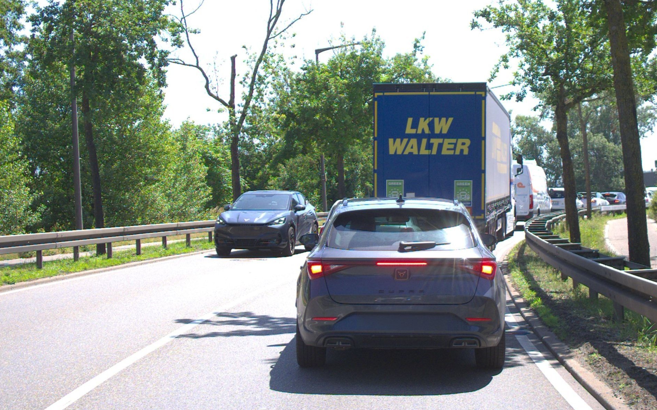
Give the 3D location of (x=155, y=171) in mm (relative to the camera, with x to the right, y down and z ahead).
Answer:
(-6047, -1184, 41480)

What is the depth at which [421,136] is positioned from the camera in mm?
26853

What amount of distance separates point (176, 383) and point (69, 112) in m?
32.1

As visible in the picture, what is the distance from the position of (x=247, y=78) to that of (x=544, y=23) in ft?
52.7

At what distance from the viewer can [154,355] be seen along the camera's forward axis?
10.9 metres

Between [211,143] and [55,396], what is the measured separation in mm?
41193

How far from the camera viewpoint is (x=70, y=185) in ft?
132

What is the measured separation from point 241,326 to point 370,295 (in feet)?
15.1

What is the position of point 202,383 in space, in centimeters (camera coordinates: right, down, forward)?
(-101, 142, 954)

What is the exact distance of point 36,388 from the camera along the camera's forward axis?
359 inches

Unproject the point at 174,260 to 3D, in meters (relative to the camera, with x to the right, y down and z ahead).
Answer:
(-3.41, 1.22, 26.29)

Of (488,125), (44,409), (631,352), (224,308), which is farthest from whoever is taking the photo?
(488,125)

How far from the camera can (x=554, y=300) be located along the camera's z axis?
15248 millimetres

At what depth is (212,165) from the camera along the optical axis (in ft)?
162

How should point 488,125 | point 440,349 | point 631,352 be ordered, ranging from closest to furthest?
point 440,349
point 631,352
point 488,125

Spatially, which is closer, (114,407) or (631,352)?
(114,407)

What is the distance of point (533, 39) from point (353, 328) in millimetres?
16833

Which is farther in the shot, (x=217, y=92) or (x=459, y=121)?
(x=217, y=92)

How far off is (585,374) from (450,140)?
1754 centimetres

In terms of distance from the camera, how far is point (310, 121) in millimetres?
50521

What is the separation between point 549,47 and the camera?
25443mm

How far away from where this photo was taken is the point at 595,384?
8.94 meters

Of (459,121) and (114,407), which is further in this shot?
(459,121)
